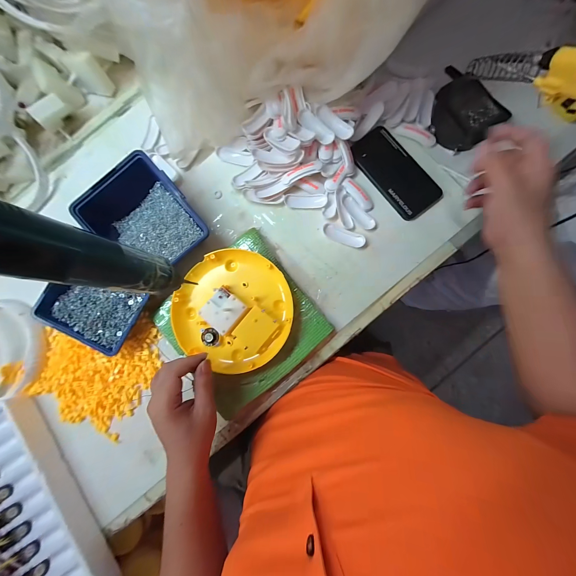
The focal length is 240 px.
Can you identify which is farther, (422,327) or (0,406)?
(422,327)

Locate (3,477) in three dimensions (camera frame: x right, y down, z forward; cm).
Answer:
(-46.3, 30.9, 39.3)

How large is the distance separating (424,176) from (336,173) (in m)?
0.146

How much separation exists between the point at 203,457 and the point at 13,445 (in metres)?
0.370

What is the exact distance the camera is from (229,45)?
31.7cm

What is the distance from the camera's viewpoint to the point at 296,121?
0.385m

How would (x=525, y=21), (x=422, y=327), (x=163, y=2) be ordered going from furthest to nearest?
(x=422, y=327)
(x=525, y=21)
(x=163, y=2)

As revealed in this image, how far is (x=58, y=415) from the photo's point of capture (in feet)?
1.340

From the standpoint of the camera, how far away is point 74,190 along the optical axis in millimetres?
461

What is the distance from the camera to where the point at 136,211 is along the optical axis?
427mm

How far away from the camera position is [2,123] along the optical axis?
0.385 m

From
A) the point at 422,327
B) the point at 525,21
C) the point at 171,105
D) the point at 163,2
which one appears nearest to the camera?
the point at 163,2

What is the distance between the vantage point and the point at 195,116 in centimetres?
38.2

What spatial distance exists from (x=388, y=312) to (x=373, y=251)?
2.470 feet

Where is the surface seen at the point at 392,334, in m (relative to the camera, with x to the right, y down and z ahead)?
(0.466, 0.207, 1.078)

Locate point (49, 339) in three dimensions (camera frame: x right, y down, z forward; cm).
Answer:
(-42.0, 9.1, 42.6)

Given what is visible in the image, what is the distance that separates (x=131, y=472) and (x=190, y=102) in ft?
1.971

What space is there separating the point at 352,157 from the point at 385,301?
0.244 metres

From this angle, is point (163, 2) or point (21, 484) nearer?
point (163, 2)

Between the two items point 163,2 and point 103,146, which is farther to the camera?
point 103,146

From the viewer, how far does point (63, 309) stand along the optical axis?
383 millimetres

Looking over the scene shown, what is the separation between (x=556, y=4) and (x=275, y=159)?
0.543 metres

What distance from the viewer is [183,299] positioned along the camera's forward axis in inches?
15.16
